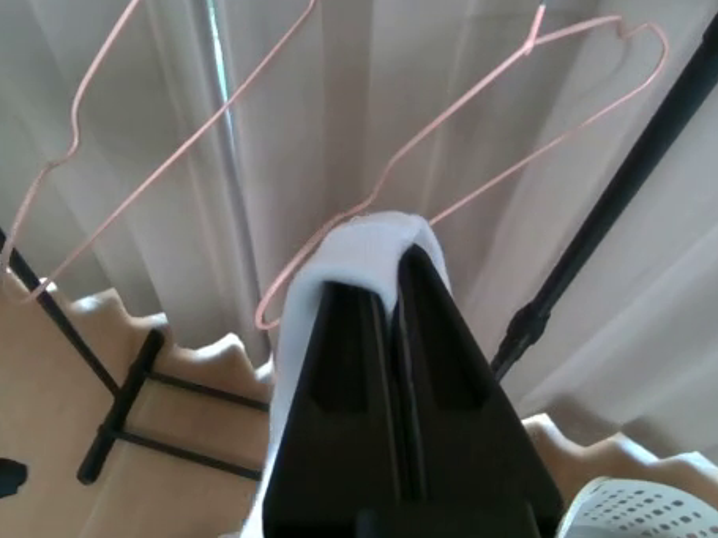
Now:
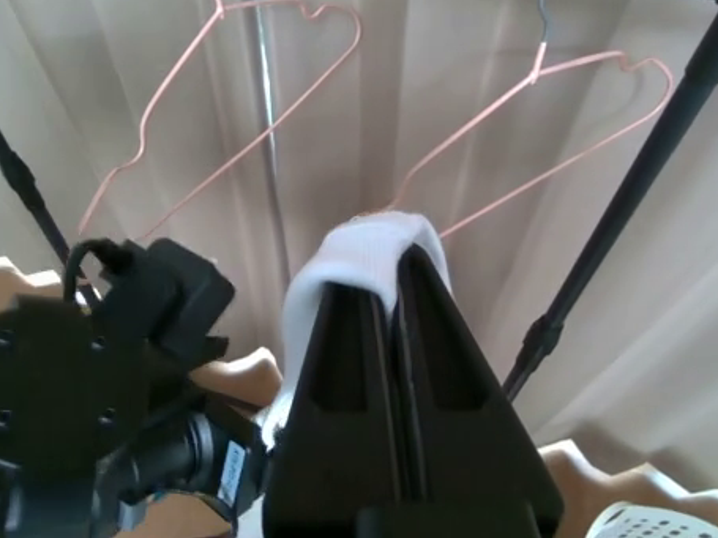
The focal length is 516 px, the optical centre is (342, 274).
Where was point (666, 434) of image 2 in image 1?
[641, 405]
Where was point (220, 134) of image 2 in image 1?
[172, 110]
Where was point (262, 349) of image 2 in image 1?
[231, 335]
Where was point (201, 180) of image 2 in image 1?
[154, 163]
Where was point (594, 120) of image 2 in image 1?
[579, 92]
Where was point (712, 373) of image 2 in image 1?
[689, 347]
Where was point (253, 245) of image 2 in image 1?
[215, 230]
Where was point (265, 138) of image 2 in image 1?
[221, 117]
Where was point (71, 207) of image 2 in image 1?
[13, 194]
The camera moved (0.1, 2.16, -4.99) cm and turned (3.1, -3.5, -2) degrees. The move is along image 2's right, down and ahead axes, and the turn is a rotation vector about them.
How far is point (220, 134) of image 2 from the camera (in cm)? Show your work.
Same point in image 1: (172, 110)
Lens distortion: small
Without the rotation = (172, 110) rotated by (-3.1, 3.5, 2) degrees = (214, 138)
Disparity in x = 214 - 220 = -6 px, too small to triangulate
Depth ≈ 83.6 cm
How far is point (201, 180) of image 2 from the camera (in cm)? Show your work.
Same point in image 1: (154, 163)
Lens distortion: small
Without the rotation = (154, 163) rotated by (-3.1, 3.5, 2) degrees = (194, 188)
Disparity in y = 188 - 180 = 8 px, too small to triangulate
Depth ≈ 91.0 cm
